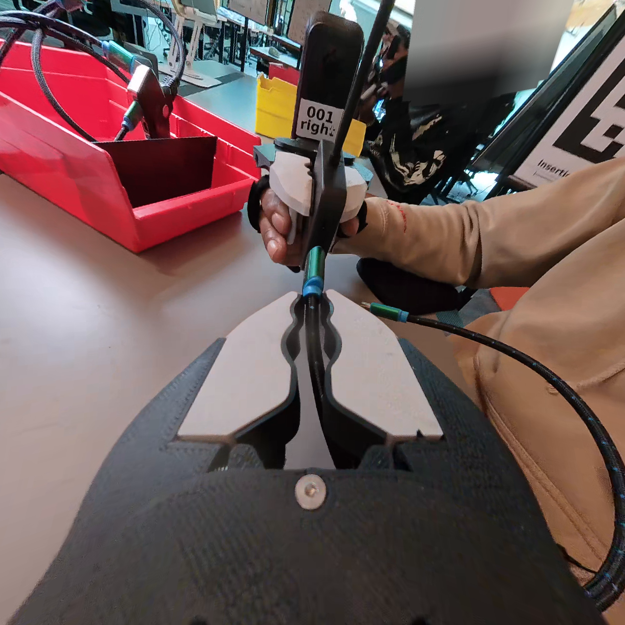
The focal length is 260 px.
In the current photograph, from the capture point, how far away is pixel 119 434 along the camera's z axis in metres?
0.170

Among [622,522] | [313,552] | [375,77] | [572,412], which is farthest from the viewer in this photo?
[375,77]

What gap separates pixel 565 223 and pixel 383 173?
2.302ft

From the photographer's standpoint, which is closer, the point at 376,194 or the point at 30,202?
the point at 30,202

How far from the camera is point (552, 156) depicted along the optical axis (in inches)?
20.46

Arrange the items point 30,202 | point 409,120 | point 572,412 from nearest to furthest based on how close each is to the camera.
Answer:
point 572,412, point 30,202, point 409,120

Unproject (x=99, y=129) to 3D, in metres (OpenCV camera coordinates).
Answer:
(-0.341, -0.294, 0.421)

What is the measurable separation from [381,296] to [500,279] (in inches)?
7.42

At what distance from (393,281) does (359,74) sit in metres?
0.280

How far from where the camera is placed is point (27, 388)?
172mm

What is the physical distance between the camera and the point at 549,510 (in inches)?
8.48

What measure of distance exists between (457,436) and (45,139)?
35.7 cm

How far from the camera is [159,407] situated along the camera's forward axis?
0.069 m

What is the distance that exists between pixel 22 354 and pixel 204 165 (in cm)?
31.4

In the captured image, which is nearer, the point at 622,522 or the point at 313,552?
the point at 313,552

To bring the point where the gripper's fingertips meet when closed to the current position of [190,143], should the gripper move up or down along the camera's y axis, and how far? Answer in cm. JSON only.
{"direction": "up", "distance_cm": 20.8}

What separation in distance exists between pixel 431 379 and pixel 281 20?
22.554 ft

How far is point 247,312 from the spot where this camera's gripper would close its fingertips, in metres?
0.147

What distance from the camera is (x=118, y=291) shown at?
0.243 metres

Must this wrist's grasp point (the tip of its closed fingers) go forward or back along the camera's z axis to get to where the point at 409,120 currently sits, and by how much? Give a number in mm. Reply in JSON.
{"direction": "forward", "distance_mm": 707}

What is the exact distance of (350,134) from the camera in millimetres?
689

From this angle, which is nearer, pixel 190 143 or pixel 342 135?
pixel 342 135

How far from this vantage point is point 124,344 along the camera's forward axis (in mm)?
211

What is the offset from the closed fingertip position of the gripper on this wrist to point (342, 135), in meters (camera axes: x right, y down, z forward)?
(0.016, -0.083, -0.008)

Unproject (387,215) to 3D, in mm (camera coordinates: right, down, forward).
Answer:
(94, -122, 330)

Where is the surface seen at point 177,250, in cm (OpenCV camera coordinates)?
(-15.8, -7.2, 30.6)

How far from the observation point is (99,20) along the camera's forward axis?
2473 millimetres
